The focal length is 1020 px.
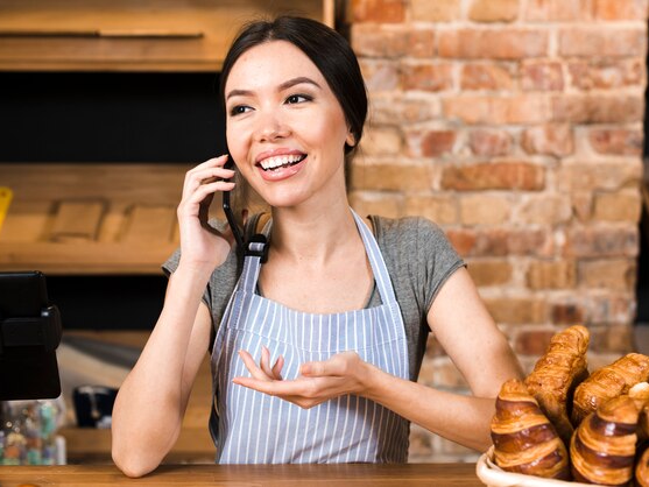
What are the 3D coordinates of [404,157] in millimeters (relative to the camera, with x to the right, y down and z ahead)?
(204, -217, 2581)

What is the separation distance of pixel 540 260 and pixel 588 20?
61 cm

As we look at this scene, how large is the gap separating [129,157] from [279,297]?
1.45 meters

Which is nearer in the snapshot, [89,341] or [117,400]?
[117,400]

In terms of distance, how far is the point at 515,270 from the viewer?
261cm

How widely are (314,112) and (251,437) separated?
0.55m

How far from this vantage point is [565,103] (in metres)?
2.55

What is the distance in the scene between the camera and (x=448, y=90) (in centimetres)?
255

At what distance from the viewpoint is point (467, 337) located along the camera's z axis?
5.63ft

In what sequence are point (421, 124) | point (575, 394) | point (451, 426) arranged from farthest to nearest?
point (421, 124)
point (451, 426)
point (575, 394)

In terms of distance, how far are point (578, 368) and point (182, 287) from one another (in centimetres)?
65

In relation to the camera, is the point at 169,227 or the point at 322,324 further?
the point at 169,227

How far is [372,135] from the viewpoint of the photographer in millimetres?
2565

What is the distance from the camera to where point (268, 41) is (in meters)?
1.69

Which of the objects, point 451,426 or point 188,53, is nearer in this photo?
point 451,426

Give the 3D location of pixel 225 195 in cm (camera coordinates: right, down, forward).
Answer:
(-16, -8, 168)

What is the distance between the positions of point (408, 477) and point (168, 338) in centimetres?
43

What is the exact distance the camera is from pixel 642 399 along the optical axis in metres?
1.10

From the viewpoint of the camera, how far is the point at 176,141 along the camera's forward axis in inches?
121

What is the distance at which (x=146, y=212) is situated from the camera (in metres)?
2.83

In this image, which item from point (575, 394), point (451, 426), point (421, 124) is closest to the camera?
point (575, 394)

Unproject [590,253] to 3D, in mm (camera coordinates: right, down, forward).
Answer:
(680, 25, 2604)

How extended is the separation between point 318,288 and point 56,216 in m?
1.29
